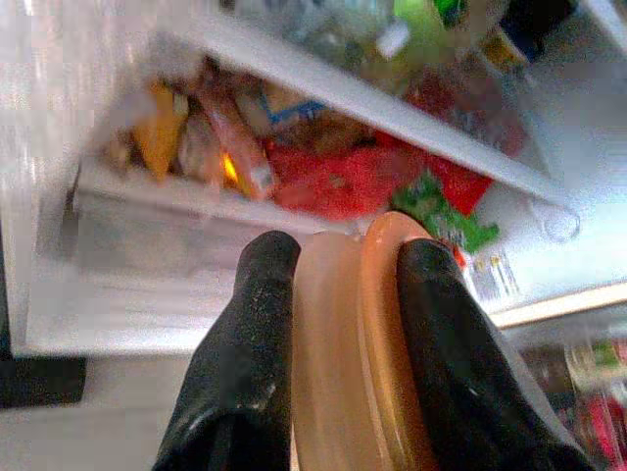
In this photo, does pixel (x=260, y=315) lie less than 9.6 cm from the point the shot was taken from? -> Yes
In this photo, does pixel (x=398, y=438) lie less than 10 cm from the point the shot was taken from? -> Yes
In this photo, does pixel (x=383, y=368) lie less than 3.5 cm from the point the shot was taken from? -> No
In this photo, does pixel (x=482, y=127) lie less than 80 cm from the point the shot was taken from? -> Yes
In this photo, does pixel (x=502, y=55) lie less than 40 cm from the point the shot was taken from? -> No
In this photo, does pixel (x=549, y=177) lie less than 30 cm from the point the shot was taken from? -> No
